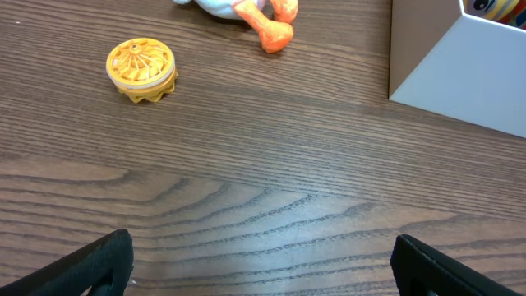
Does the round yellow toy @ (141, 70) lie on the left-hand or right-hand side of the gripper? Answer: left
Which direction along the image's vertical axis must the gripper shift to point at the round yellow toy @ (141, 70)? Answer: up
How far ahead of your fingertips is the round yellow toy @ (141, 70), counting only the way the gripper faces? Use inches. Answer: 5.4 inches
